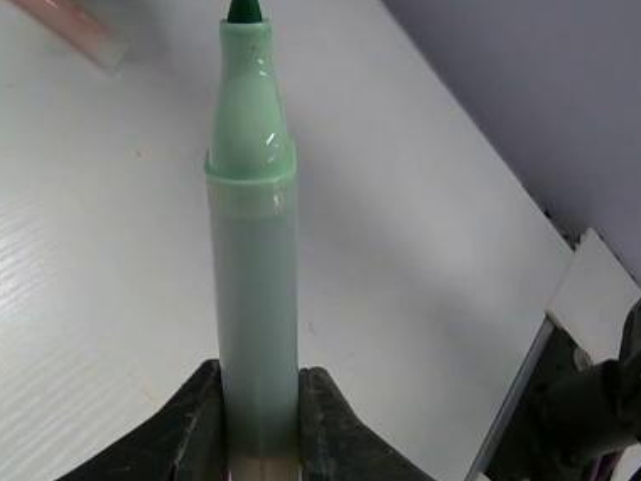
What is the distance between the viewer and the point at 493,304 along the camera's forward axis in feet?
1.80

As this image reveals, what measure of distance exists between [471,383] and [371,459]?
16.13 inches

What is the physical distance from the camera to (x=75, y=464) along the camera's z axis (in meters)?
0.27

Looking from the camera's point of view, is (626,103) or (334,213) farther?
(626,103)

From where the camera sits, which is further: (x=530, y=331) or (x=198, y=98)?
(x=530, y=331)

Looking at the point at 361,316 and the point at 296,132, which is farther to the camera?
the point at 296,132

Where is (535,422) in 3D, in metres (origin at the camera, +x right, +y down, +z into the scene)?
(0.161, 0.136, 0.488)

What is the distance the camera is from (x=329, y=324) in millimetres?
415

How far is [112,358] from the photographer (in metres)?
0.31

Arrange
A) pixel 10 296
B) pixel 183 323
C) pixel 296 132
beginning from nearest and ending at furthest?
pixel 10 296, pixel 183 323, pixel 296 132

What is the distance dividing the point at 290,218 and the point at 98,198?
0.871 ft

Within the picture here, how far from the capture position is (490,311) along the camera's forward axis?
0.54 m

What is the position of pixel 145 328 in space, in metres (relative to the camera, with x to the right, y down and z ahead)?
(-0.089, 0.045, 0.329)

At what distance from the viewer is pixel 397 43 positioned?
674mm

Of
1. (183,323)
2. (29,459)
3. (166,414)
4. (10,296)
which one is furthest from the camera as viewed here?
(183,323)

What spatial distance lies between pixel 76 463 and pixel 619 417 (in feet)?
1.14

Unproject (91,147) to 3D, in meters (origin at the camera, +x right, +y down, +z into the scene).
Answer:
(-0.126, -0.051, 0.365)

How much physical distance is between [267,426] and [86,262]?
231mm

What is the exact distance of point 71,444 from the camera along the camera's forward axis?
275 mm

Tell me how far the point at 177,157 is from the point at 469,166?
0.33 m

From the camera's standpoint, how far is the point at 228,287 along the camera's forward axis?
114 millimetres

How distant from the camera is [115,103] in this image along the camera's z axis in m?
0.39

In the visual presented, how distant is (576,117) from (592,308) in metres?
0.20
